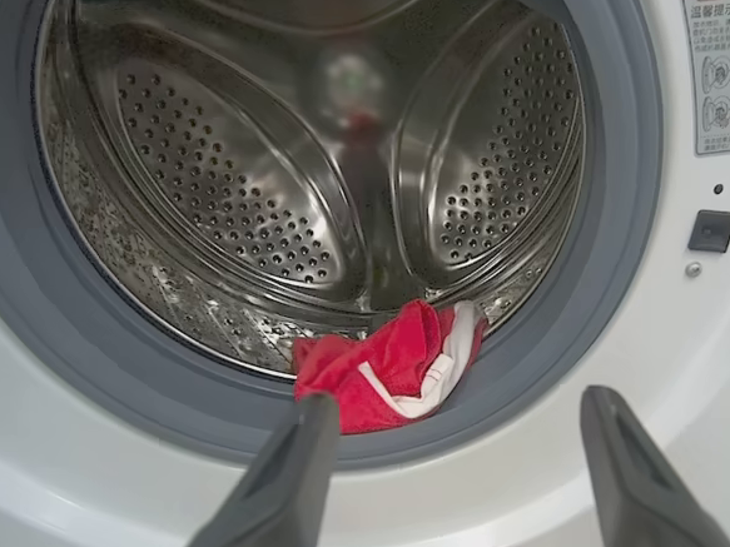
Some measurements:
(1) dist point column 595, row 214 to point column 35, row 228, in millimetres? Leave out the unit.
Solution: 286
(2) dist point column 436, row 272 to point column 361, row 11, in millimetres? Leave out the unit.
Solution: 272
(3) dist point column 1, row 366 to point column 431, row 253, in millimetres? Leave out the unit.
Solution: 438
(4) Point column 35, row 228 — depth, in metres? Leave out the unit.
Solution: 0.346
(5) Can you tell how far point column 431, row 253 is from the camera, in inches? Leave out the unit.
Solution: 27.2
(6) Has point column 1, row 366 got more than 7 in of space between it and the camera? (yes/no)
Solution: Yes.
